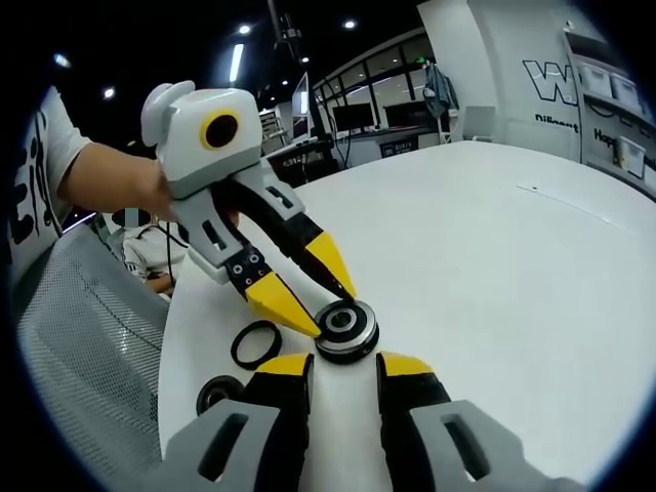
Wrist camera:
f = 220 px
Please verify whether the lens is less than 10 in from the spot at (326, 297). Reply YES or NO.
YES.

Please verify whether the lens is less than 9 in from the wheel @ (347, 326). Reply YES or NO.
YES.

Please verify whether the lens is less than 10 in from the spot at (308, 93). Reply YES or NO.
NO.

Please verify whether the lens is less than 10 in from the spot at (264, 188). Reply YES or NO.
YES.

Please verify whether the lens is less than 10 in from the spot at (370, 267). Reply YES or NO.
YES.

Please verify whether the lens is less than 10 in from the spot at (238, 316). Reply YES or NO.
YES.

